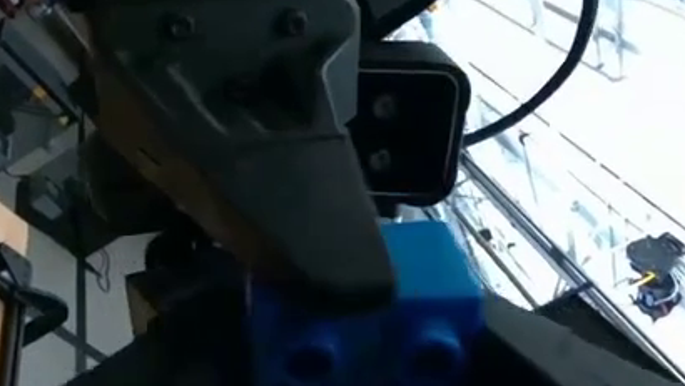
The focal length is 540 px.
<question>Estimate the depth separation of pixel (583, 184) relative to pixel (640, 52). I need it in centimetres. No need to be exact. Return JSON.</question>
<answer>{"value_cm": 68}</answer>
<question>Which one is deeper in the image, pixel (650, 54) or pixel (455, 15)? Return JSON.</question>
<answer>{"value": "pixel (455, 15)"}</answer>
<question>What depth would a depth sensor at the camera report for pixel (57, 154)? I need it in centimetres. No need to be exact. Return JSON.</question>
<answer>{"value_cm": 230}</answer>
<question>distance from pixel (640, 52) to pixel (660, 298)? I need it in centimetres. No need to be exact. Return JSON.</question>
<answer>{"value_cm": 148}</answer>
